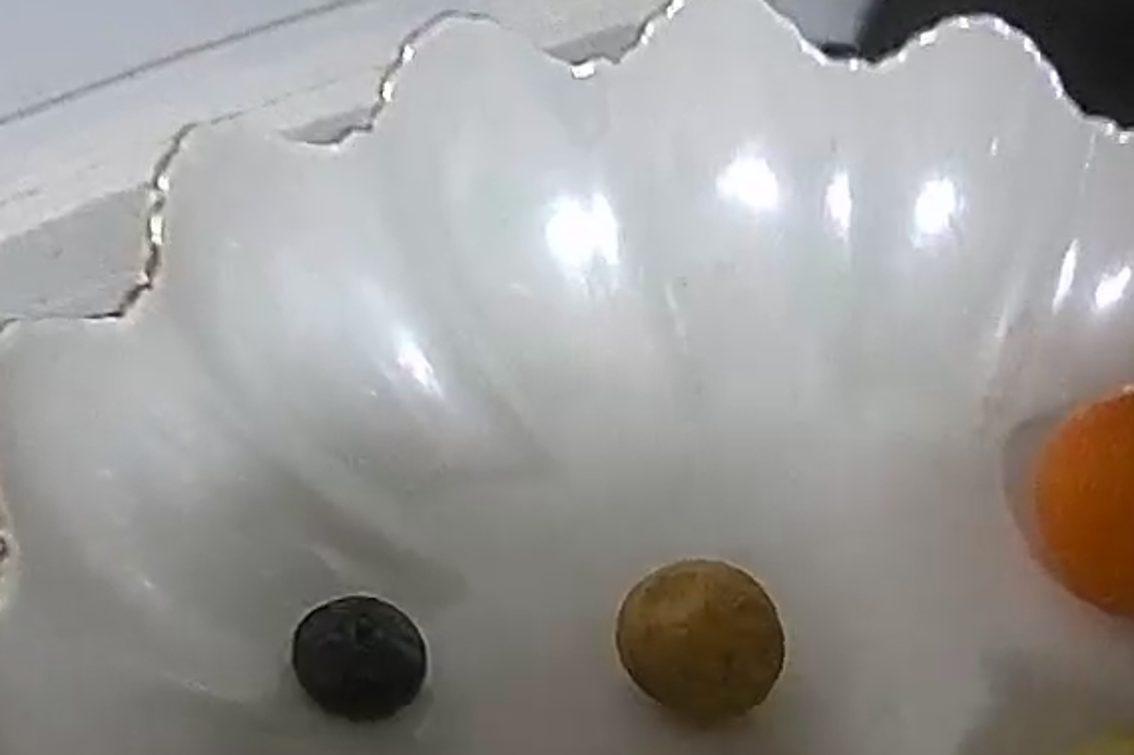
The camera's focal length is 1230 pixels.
> If a box is put right beside the dark blueberry on its right-hand side in the picture, is it horizontally closer to the mottled yellow-brown ball than the dark blueberry is? Answer in JSON.
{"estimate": "yes"}
> Were the dark blueberry swapped with the mottled yellow-brown ball, would the dark blueberry move toward the right side of the frame? Answer in JSON.
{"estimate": "yes"}
